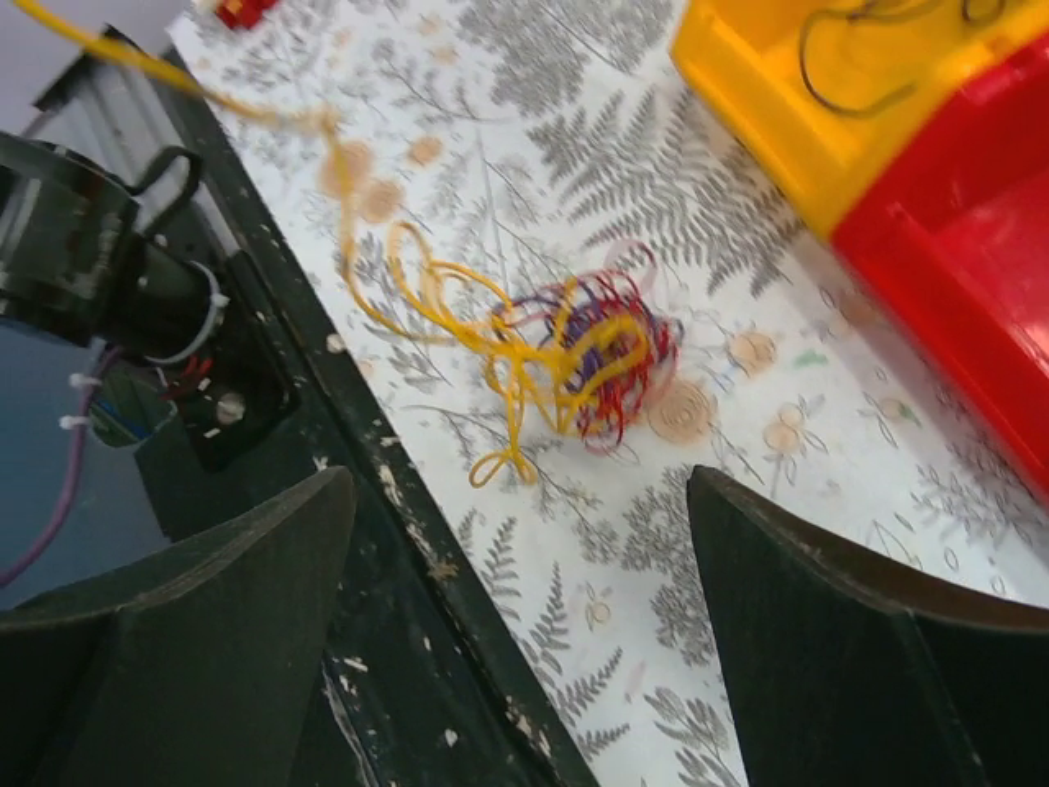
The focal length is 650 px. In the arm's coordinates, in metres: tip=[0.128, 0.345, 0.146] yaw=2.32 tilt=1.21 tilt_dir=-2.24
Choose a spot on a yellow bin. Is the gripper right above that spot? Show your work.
Yellow bin: at (887, 61)
Going straight down, the gripper lands at: (641, 539)
Gap right in the picture ≈ 0.121 m
Gap up in the picture ≈ 0.203 m
Picture right, in the arm's axes = (cos(yaw), sin(yaw)) = (cos(2.32), sin(2.32)) = (-0.681, 0.732)
Picture up, in the arm's axes = (-sin(yaw), cos(yaw)) = (-0.732, -0.681)
Move = gap right × picture right + gap up × picture up = 0.121 × (-0.681, 0.732) + 0.203 × (-0.732, -0.681) = (-0.231, -0.050) m
Goal = tip + move = (0.128, 0.345) + (-0.231, -0.050) = (-0.103, 0.295) m
Distance to move = √((-0.231)² + (-0.050)²) = 0.236 m
Lined up (within 0.02 m)? 0.236 ≥ 0.02, so no
